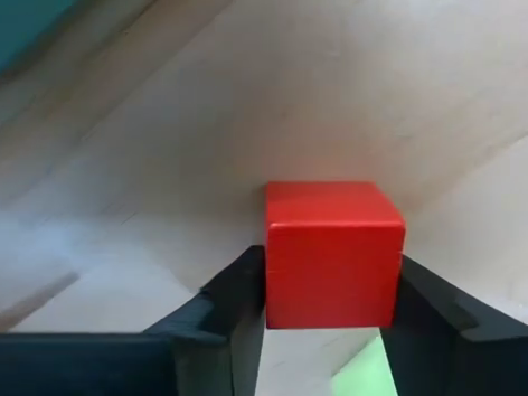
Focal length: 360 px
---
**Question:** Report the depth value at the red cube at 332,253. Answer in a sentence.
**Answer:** The red cube at 332,253 lies at roughly 7.9 cm from the camera.

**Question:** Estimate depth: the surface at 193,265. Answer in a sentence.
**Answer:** Seen from the camera, the surface at 193,265 lies at a depth of 11.4 cm.

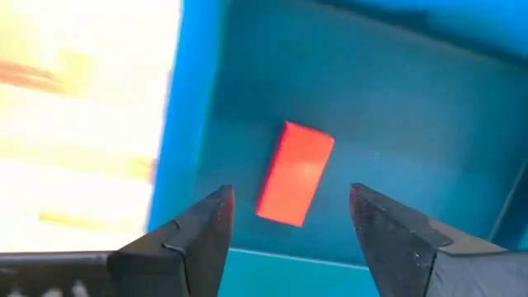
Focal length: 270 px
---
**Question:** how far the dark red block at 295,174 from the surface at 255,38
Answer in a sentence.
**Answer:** distance from the dark red block at 295,174 to the surface at 255,38 is roughly 8.6 cm

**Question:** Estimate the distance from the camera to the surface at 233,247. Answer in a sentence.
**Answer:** The distance from the camera to the surface at 233,247 comes out to 19.5 cm.

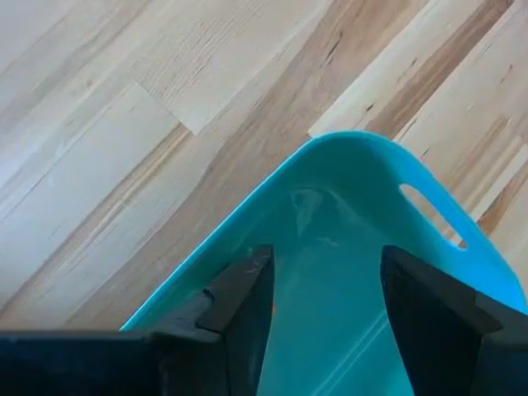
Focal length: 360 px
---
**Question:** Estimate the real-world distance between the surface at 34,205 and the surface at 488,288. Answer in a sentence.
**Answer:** Taking depth into account, the surface at 34,205 and the surface at 488,288 are 23.7 cm apart.

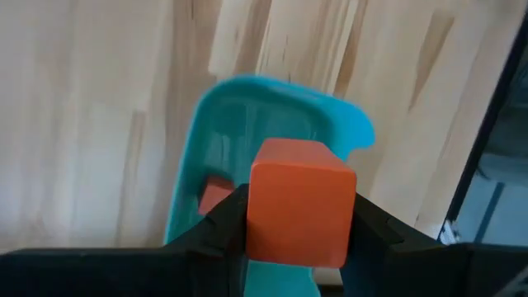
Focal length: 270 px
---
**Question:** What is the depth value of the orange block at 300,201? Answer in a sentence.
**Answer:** The depth of the orange block at 300,201 is 7.7 cm.

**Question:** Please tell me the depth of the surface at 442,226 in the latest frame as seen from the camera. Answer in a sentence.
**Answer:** Relative to the camera, the surface at 442,226 in the latest frame sits at a depth of 38.3 cm.

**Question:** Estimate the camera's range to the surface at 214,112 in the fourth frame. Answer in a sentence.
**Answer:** From the lens, the surface at 214,112 in the fourth frame is about 25.5 cm away.

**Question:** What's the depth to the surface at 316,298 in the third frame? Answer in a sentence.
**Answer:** Measured from the camera, the surface at 316,298 in the third frame is 22.0 cm away.

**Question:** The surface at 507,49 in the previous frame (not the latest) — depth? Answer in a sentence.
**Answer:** The depth of the surface at 507,49 in the previous frame (not the latest) is 23.3 cm.

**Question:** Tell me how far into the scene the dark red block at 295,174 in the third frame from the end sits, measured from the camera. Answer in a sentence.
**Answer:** Seen from the camera, the dark red block at 295,174 in the third frame from the end lies at a depth of 16.8 cm.

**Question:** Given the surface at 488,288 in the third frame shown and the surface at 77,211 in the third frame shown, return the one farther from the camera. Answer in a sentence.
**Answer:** Of the surface at 488,288 in the third frame shown and the surface at 77,211 in the third frame shown, the camera is farther from the surface at 77,211 in the third frame shown.

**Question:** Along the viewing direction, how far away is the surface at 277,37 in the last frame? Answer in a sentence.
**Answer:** Relative to the camera, the surface at 277,37 in the last frame sits at a depth of 25.8 cm.

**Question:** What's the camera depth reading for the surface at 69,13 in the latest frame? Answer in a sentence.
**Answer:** The z-distance from the camera to the surface at 69,13 in the latest frame is 21.0 cm.

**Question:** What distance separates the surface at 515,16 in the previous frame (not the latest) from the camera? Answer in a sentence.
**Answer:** The camera is separated from the surface at 515,16 in the previous frame (not the latest) by 23.3 cm.

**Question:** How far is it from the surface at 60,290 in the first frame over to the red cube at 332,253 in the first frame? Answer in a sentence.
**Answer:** A straight line from the surface at 60,290 in the first frame to the red cube at 332,253 in the first frame would be 8.9 cm long.

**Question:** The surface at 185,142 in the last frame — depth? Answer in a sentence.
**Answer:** Looking through the camera, the surface at 185,142 in the last frame is about 25.8 cm away.

